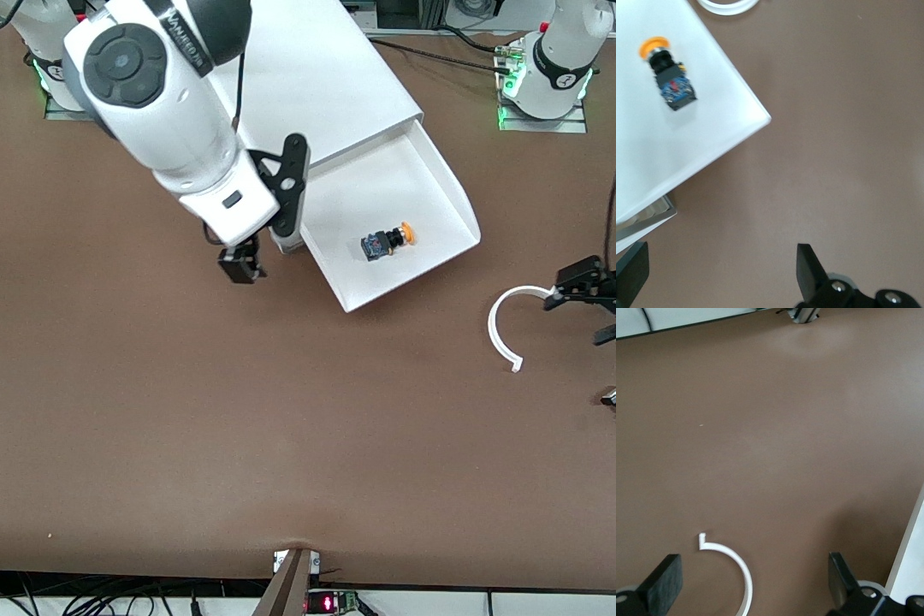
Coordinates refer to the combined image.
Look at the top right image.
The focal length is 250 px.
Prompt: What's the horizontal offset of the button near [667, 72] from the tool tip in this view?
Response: 7.3 centimeters to the left.

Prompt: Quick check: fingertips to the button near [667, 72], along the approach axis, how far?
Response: 14.3 centimeters.

